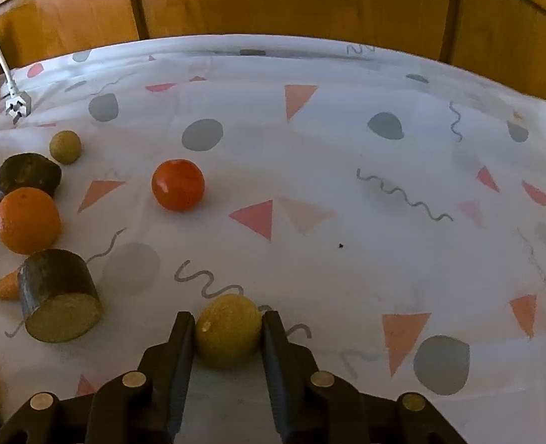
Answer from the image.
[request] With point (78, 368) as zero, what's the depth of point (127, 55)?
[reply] About 21.8 centimeters.
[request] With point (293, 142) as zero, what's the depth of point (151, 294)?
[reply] About -7.8 centimeters.
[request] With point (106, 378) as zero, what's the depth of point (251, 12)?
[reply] About 20.5 centimeters.
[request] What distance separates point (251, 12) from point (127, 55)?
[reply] About 16.2 centimeters.
